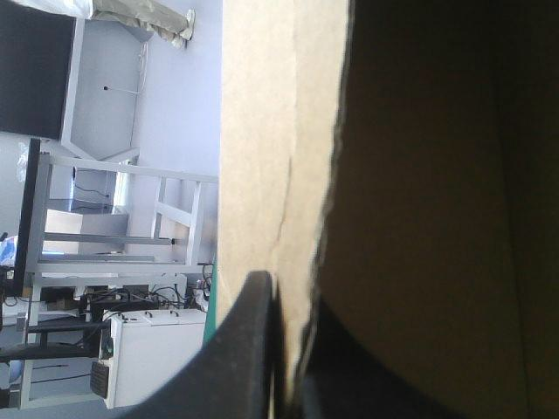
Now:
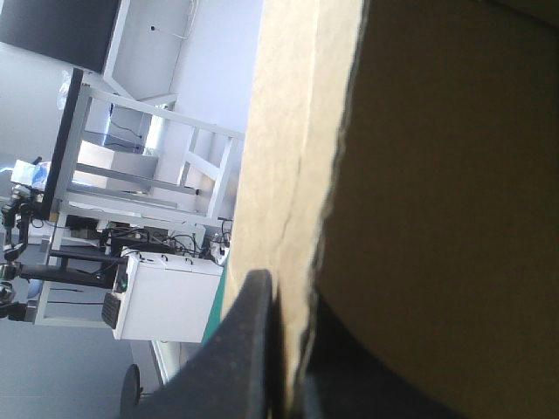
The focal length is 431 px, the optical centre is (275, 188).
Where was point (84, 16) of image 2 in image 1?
[34, 86]
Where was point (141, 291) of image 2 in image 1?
[129, 353]
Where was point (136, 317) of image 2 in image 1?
[127, 381]
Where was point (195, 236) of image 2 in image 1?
[177, 287]
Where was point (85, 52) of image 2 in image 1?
[40, 121]
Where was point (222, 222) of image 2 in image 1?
[202, 267]
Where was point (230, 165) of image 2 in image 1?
[202, 208]
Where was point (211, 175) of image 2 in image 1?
[185, 222]
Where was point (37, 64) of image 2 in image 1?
out of view
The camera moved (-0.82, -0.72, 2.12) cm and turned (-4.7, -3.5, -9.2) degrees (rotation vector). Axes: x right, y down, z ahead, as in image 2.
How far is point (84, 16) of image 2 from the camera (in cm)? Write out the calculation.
Same point in image 1: (34, 86)
Lens distortion: small
With the camera's turn undone = (34, 86) rotated by (4.7, 3.5, 9.2) degrees = (83, 16)
Disparity in x = 83 - 84 = -1 px, too small to triangulate
Estimated depth ~ 314.7 cm
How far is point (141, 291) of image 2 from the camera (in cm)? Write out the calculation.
Same point in image 1: (129, 353)
Lens distortion: small
With the camera's turn undone = (129, 353) rotated by (4.7, 3.5, 9.2) degrees = (140, 289)
Disparity in y = 289 - 291 = -2 px, too small to triangulate
Estimated depth ~ 194.8 cm
